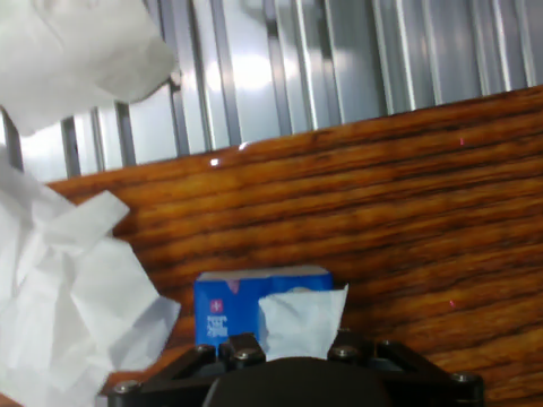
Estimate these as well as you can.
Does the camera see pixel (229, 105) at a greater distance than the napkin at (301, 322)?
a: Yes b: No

a

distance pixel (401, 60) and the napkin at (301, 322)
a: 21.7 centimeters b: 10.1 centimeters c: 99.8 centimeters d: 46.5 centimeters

a

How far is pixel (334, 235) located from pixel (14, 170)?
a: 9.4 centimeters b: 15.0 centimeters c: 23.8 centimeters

c

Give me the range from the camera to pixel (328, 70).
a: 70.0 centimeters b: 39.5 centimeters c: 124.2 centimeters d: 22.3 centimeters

b

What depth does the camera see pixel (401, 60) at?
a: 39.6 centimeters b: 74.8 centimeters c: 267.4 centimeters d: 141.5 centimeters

a

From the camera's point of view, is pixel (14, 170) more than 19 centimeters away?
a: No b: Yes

b

